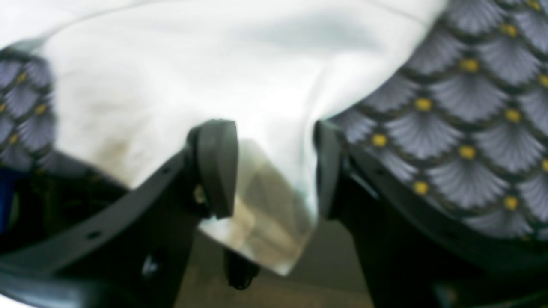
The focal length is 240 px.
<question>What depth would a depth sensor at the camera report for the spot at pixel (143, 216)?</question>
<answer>0.062 metres</answer>
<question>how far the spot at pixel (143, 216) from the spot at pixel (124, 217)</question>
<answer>0.004 metres</answer>
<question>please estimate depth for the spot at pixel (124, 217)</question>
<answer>0.060 metres</answer>
